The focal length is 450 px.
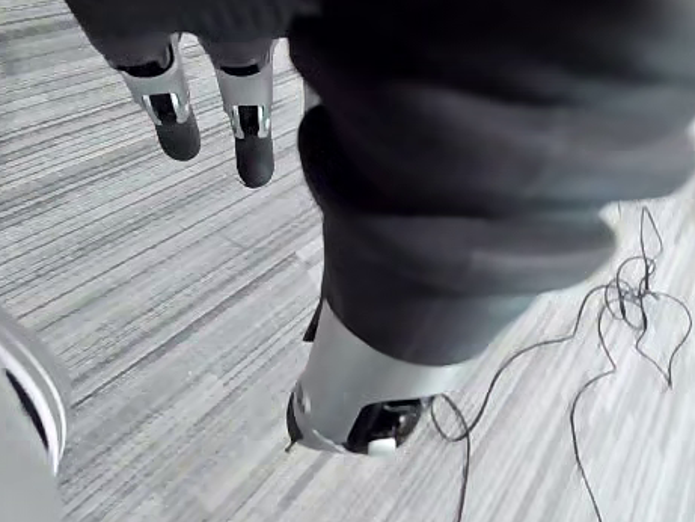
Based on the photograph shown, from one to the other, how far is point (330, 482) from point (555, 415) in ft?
1.950

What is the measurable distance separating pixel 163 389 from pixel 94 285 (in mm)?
155

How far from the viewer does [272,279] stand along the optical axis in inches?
27.30

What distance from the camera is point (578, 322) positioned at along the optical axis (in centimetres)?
118.0

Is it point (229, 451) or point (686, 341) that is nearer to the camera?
point (229, 451)

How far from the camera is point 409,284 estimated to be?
0.071 m

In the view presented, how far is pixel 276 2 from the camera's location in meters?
0.064

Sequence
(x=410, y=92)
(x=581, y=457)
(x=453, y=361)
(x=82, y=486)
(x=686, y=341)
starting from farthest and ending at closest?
1. (x=686, y=341)
2. (x=581, y=457)
3. (x=82, y=486)
4. (x=453, y=361)
5. (x=410, y=92)

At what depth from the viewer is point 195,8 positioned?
0.072m

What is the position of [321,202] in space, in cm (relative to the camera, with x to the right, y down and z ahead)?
(-0.4, -0.9, 7.1)

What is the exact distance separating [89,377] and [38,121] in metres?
0.316

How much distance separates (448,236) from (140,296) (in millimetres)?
574

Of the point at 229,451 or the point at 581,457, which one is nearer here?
the point at 229,451

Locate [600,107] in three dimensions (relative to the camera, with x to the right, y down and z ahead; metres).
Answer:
(0.028, -0.017, 0.053)

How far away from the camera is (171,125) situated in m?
0.174

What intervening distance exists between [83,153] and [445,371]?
600mm

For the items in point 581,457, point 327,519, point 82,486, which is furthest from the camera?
point 581,457

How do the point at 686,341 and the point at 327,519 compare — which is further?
the point at 686,341

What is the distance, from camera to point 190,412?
57.6cm

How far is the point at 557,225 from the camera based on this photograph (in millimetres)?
65

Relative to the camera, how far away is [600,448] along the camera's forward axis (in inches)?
44.18

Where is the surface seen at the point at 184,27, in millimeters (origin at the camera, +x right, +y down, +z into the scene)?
(-29, -42, 78)
